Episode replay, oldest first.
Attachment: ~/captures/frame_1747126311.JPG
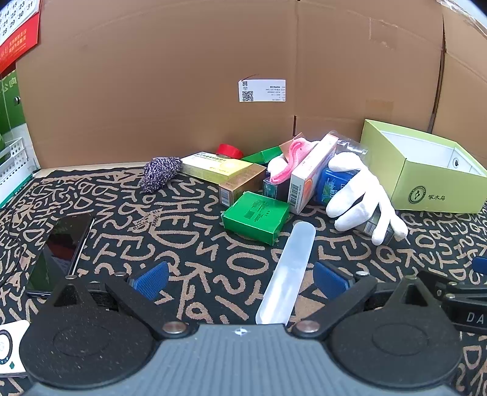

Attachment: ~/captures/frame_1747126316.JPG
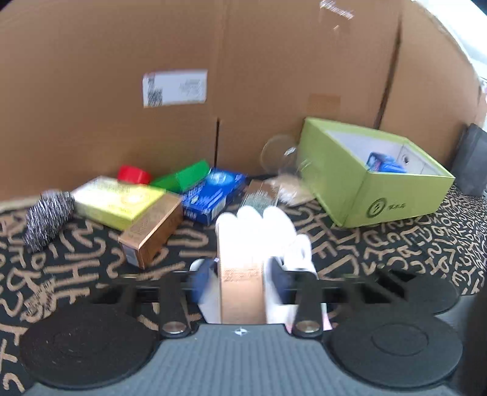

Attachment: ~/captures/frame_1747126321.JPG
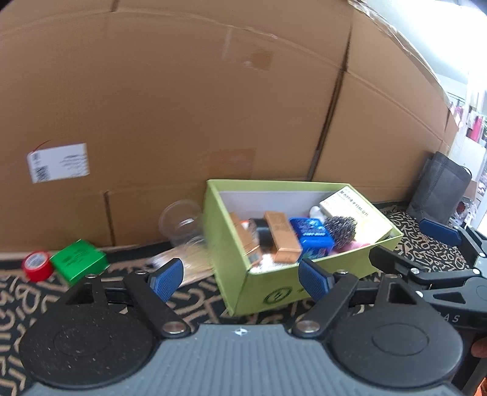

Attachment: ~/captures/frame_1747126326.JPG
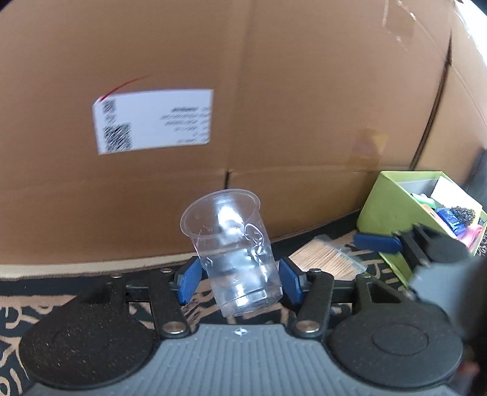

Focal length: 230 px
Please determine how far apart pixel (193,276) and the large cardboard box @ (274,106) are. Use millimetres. 133
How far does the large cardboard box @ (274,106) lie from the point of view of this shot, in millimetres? 161
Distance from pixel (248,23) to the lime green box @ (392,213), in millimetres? 252
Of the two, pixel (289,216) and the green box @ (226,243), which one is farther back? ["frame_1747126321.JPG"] pixel (289,216)
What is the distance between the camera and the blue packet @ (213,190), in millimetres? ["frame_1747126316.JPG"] 273
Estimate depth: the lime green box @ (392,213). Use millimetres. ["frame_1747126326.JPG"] 233
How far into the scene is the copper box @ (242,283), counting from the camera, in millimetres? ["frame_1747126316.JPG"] 120
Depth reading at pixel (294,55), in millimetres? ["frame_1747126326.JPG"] 139
